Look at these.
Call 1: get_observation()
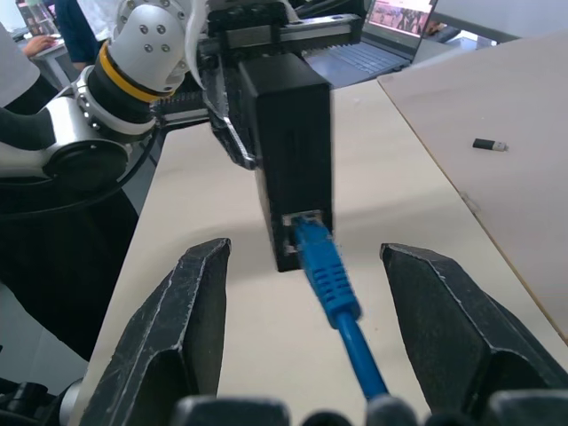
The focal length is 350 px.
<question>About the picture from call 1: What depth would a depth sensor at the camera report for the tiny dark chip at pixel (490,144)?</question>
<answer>approximately 412 millimetres</answer>
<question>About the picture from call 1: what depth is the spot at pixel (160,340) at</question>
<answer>approximately 60 millimetres</answer>
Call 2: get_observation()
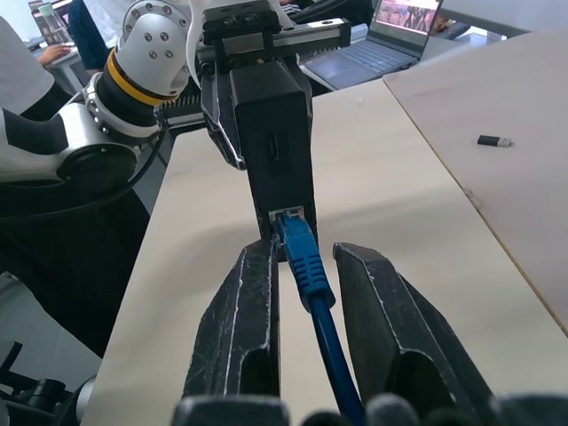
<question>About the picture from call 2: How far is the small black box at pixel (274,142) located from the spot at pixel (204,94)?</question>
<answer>approximately 62 millimetres</answer>
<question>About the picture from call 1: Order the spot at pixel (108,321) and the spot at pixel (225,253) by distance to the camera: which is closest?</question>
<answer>the spot at pixel (225,253)</answer>
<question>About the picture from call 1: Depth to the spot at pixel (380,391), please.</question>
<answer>approximately 64 millimetres</answer>
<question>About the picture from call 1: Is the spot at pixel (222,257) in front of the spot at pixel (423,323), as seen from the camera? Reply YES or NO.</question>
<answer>NO</answer>
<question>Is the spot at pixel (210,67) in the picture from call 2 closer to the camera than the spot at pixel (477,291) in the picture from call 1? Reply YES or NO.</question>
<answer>NO</answer>
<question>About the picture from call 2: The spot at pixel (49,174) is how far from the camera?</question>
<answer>approximately 289 millimetres</answer>
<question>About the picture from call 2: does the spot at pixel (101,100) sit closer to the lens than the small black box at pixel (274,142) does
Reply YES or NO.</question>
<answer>NO</answer>
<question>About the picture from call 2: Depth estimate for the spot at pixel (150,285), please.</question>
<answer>approximately 383 millimetres</answer>
